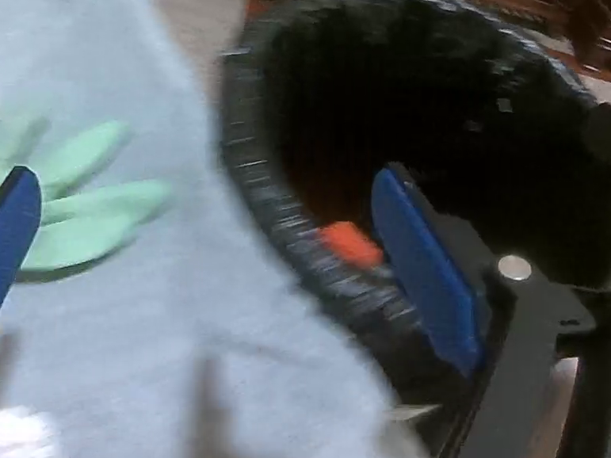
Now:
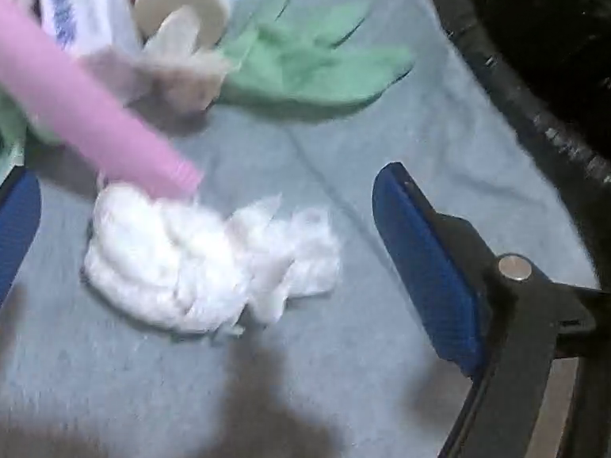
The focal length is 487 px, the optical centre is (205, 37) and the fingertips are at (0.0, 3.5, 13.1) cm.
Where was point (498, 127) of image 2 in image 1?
[266, 275]
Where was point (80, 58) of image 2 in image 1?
out of view
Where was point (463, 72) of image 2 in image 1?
[228, 204]
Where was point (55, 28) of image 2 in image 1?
out of view
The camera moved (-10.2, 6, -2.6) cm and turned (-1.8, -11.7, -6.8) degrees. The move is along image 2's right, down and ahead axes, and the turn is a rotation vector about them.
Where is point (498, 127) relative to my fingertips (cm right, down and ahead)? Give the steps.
Match in image 1: (266, 275)
Lens distortion: too large to triangulate
Depth ≈ 22.9 cm
Right of the camera ≈ 16.0 cm
Down from the camera ≈ 5.0 cm
From the fingertips = (right, down, depth) - fingertips = (16.0, 5.0, 22.9) - (0.0, 3.5, 13.1) = (16.0, 1.5, 9.8) cm
Would the fingertips close on that exact spot? no
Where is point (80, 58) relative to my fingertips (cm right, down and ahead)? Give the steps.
Match in image 1: out of view, so can't triangulate
Depth ≈ 19.4 cm
Right of the camera = (x - centre x) * depth / focal length = (80 - 205) * 19.4 / 487 = -5.0 cm
Down from the camera = (y - centre y) * depth / focal length = (58 - 37) * 19.4 / 487 = 0.8 cm
From the fingertips = (right, down, depth) - fingertips = (-5.0, 0.8, 19.4) - (0.0, 3.5, 13.1) = (-5.0, -2.7, 6.3) cm
Would the fingertips close on that exact spot? no
